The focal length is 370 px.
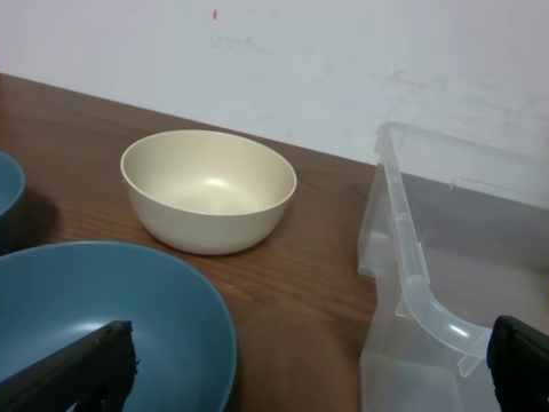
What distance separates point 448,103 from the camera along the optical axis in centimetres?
52.9

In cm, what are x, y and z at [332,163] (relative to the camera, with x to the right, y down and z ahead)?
(9.1, -6.7, 57.8)

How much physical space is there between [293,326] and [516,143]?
0.468 m

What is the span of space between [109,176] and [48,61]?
1.017 ft

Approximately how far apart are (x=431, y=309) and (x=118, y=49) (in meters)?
0.597

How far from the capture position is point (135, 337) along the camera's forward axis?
27.0cm

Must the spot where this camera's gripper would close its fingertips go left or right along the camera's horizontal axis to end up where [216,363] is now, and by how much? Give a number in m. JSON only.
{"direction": "left", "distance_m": 0.042}

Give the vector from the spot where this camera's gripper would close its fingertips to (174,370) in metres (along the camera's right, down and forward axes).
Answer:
(-0.074, 0.076, 0.159)

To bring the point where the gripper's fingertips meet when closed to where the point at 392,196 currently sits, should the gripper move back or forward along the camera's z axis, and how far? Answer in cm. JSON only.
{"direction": "forward", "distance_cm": 14.8}

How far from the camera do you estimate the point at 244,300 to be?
0.320 m

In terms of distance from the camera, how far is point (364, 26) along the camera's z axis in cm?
50.2

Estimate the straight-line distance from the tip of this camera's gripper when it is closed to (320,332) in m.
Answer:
0.223

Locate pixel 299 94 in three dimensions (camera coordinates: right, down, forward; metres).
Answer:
(0.038, -0.170, 0.567)

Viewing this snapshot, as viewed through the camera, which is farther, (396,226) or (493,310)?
(493,310)

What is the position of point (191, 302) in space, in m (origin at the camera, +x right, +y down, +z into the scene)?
(-0.057, 0.067, 0.262)

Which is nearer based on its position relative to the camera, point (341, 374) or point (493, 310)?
point (341, 374)

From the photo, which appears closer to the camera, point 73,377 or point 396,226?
point 73,377

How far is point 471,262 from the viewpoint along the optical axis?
16.25 inches

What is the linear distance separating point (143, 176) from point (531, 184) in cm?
40.7

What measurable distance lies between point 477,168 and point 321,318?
22.6 cm

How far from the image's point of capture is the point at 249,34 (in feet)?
1.763

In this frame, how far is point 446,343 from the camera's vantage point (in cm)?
15.3

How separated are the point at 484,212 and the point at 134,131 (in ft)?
1.563

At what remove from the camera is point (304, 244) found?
1.305 feet

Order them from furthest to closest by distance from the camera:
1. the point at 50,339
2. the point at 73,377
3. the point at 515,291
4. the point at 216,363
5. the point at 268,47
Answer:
the point at 268,47 → the point at 515,291 → the point at 50,339 → the point at 216,363 → the point at 73,377

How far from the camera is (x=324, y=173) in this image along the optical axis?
0.547m

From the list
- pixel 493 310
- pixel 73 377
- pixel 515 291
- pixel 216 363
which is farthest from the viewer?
pixel 515 291
